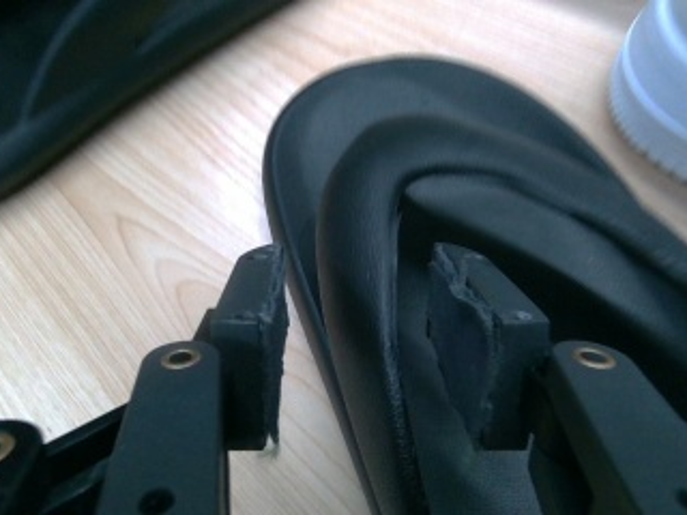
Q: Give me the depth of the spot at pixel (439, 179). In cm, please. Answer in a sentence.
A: The distance between the lens and the spot at pixel (439, 179) is 15.8 cm.
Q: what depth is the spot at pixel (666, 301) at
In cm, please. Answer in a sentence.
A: Seen from the camera, the spot at pixel (666, 301) lies at a depth of 13.2 cm.
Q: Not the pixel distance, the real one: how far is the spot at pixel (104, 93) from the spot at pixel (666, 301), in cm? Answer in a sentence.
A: In the real scene, the spot at pixel (104, 93) and the spot at pixel (666, 301) are separated by 22.8 cm, point to point.
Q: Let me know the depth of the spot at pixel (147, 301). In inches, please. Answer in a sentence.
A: Measured from the camera, the spot at pixel (147, 301) is 7.0 in away.
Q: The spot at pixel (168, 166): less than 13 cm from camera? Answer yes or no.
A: no
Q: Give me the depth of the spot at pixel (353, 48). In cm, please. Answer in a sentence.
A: From the viewpoint of this photo, the spot at pixel (353, 48) is 22.1 cm away.
